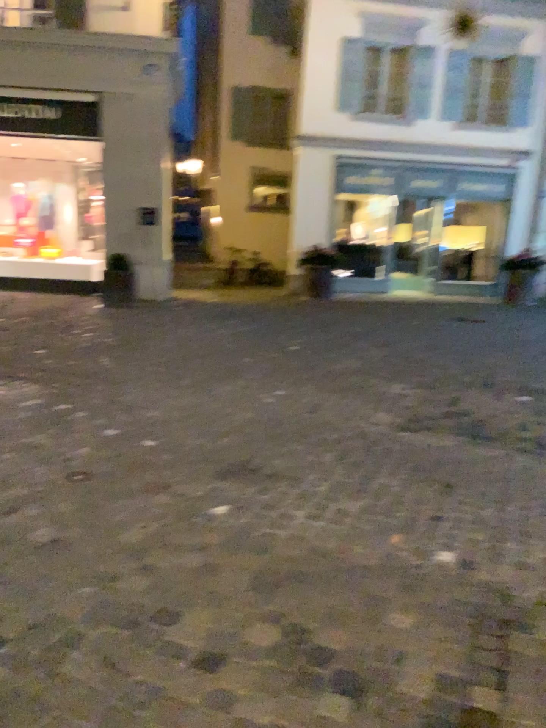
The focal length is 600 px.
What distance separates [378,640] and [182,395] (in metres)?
2.91

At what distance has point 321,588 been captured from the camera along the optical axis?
88.6 inches

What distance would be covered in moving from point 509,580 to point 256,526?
1.06 metres

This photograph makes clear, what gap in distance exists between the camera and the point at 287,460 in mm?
3479

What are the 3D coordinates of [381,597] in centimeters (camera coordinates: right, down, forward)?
(40, 88, 222)

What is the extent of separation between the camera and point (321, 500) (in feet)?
9.78

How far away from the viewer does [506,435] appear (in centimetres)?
418

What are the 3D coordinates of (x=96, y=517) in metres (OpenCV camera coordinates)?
(-0.78, 0.72, 2.70)

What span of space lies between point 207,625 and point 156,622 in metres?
0.17

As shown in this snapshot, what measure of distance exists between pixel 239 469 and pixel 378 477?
2.51ft

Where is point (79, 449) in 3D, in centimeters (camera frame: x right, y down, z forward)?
(-111, 54, 348)

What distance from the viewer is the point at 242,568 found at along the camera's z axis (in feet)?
7.73

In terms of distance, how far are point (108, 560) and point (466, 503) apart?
175 centimetres

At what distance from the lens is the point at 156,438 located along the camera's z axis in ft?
12.2

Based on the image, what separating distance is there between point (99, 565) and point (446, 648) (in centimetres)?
130

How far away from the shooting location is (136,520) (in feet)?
8.81

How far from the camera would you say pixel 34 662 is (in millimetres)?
1847

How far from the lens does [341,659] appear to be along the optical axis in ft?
6.23
